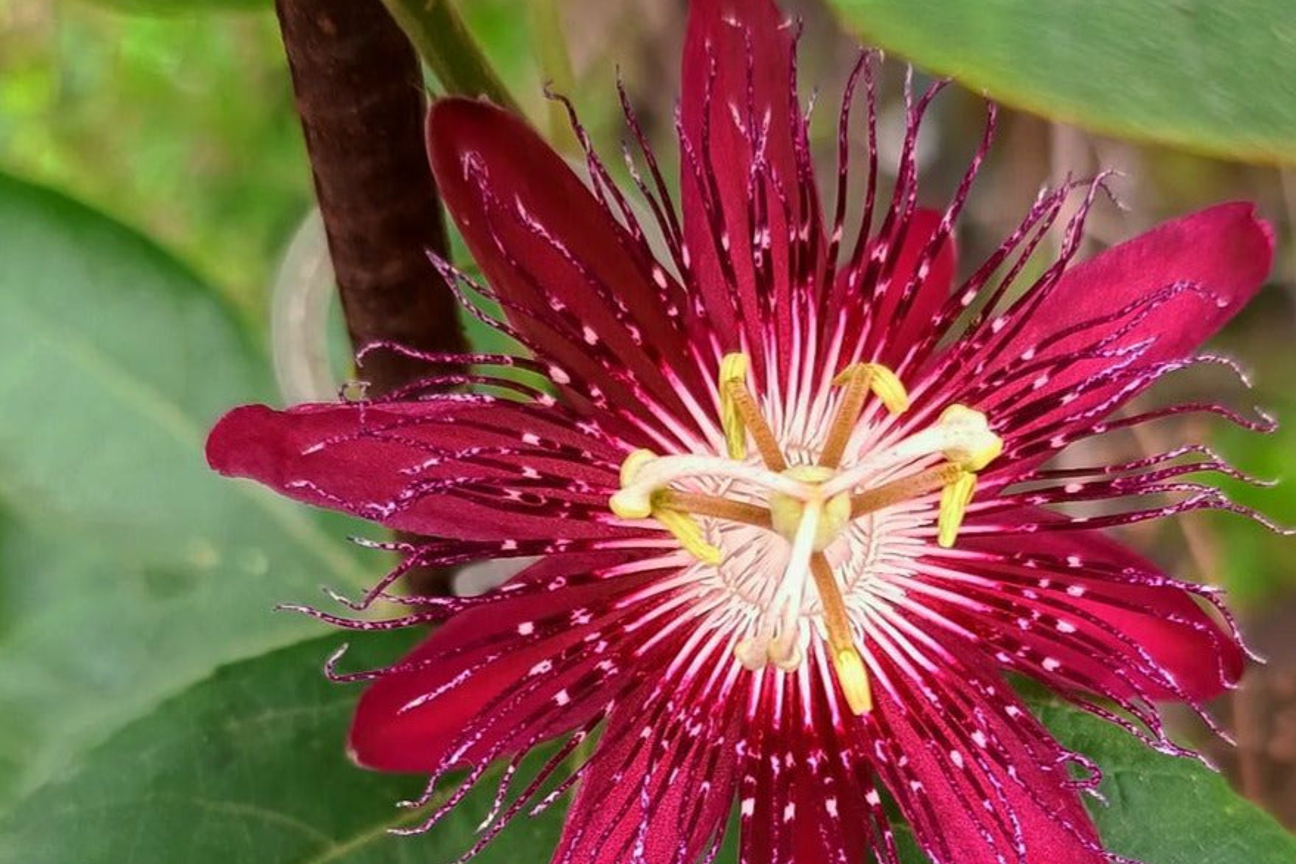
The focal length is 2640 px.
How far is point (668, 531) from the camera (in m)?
0.244
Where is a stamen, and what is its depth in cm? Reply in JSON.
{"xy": [745, 415], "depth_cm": 24.3}
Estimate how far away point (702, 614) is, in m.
0.251
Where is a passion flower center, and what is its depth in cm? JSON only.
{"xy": [808, 503], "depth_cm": 24.6}
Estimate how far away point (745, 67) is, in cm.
23.0
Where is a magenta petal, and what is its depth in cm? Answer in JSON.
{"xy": [734, 139], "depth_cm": 23.3}
